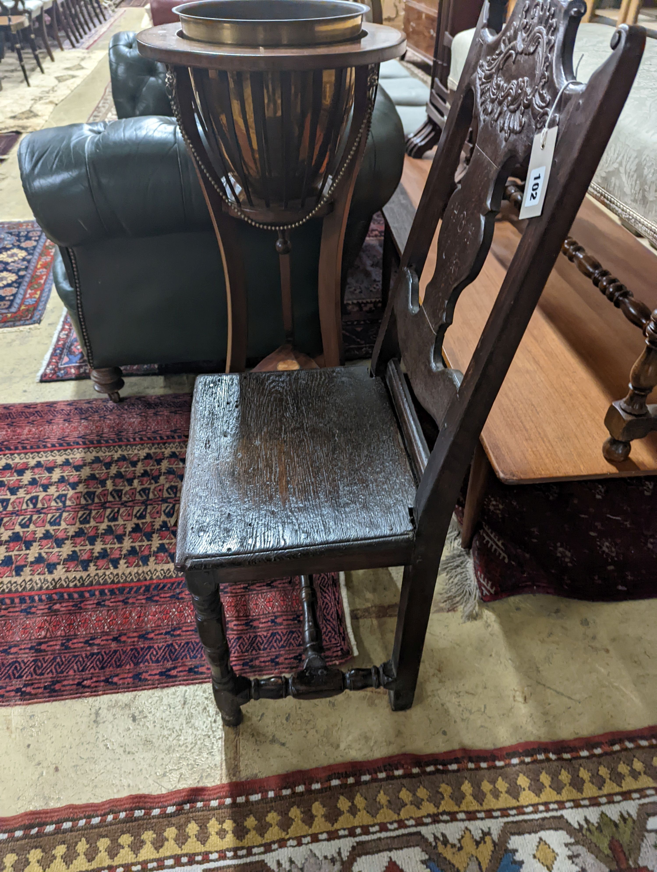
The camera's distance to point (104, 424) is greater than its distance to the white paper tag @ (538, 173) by 1.12 m.
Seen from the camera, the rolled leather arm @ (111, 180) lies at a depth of 1.59 m.
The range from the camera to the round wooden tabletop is 1.16 m.
